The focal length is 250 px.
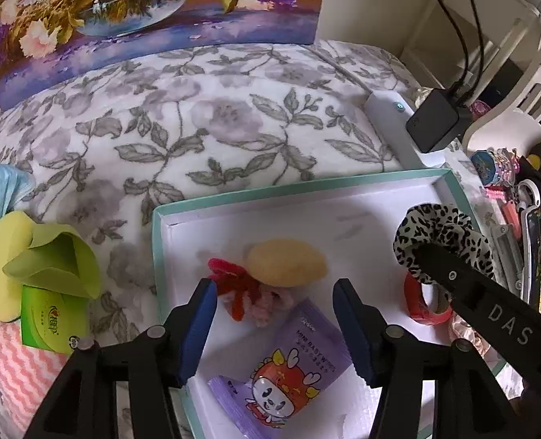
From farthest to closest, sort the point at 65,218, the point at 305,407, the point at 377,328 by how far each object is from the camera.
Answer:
the point at 65,218
the point at 305,407
the point at 377,328

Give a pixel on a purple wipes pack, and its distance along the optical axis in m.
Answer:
[295,367], 0.135 m

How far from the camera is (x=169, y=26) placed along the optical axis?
250mm

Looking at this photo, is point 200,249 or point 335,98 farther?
point 335,98

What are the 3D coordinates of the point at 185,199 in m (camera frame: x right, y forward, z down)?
(-0.070, 0.197, -0.017)

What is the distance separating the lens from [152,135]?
218mm

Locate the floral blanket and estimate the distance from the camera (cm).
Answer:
(193, 116), 23.0 cm

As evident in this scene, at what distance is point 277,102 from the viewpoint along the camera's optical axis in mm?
255

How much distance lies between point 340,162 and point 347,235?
2.98 inches

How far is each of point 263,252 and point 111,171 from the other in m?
0.16

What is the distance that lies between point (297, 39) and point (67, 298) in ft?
1.40

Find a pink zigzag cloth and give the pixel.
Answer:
[18,355]

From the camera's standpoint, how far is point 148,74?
0.842 ft

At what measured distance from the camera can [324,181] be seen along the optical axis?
0.19 m

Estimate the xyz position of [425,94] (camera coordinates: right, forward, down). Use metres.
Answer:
(0.217, 0.269, -0.177)

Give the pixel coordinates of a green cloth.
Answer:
(55, 262)

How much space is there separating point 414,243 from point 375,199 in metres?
0.09

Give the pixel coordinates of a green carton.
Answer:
(51,323)

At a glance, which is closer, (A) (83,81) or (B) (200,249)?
(B) (200,249)

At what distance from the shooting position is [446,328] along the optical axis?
175 mm

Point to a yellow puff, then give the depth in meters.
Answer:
(286, 264), 0.155 meters

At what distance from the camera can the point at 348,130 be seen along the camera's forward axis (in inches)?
9.94

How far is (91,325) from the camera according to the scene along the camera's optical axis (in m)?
0.14
